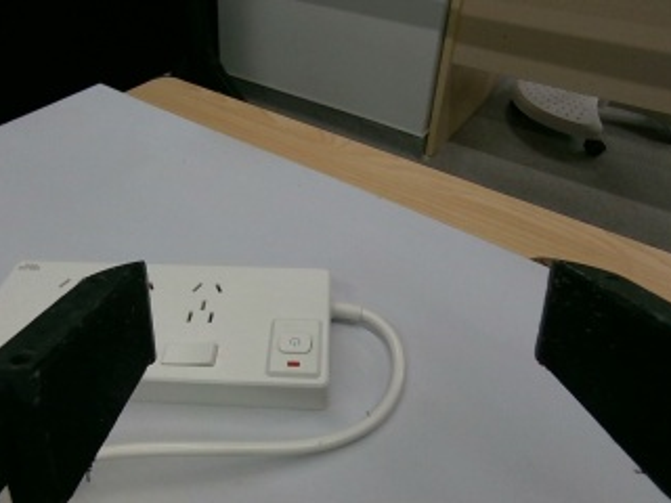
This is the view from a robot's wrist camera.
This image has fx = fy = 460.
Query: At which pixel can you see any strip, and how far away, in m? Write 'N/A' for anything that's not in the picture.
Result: (166, 325), 0.261 meters
